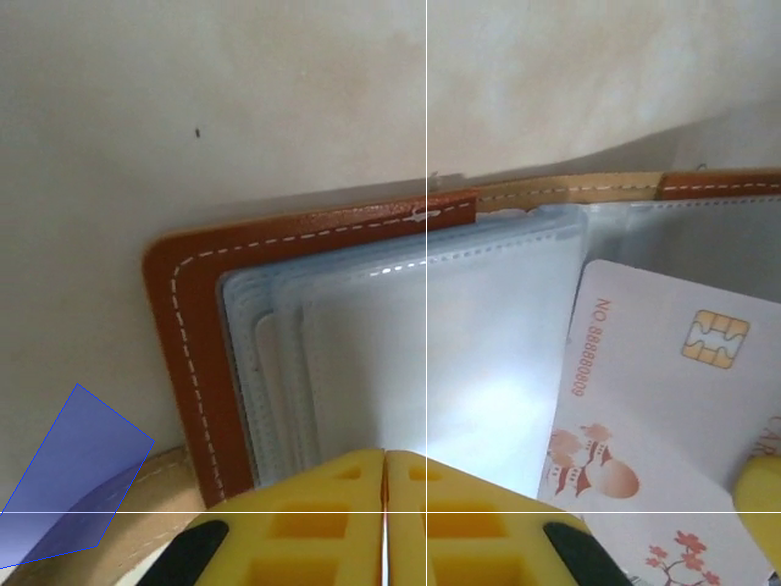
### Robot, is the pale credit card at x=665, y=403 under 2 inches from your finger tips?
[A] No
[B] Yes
A

